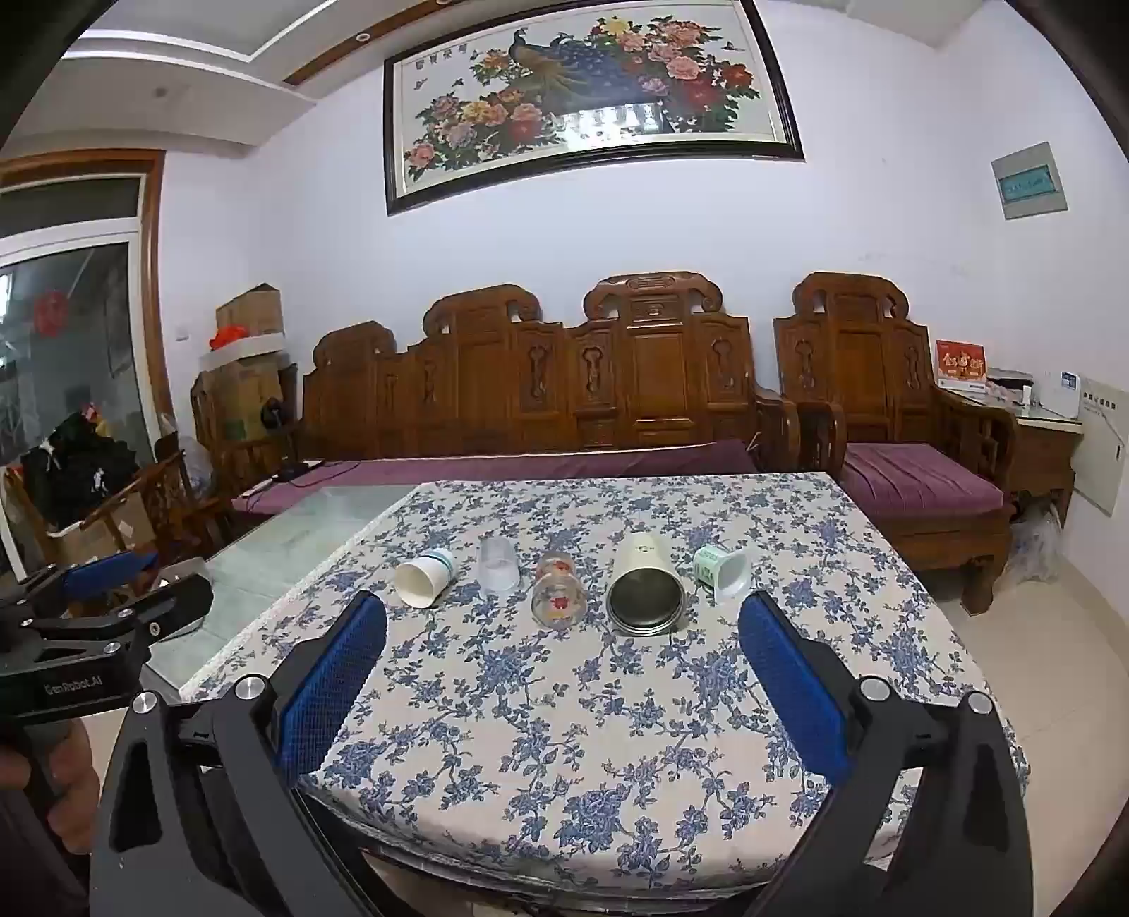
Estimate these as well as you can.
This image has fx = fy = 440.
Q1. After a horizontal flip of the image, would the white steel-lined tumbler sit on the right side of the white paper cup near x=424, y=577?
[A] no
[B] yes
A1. [A]

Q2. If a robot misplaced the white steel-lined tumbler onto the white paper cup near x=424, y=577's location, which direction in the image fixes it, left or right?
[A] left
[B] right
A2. [B]

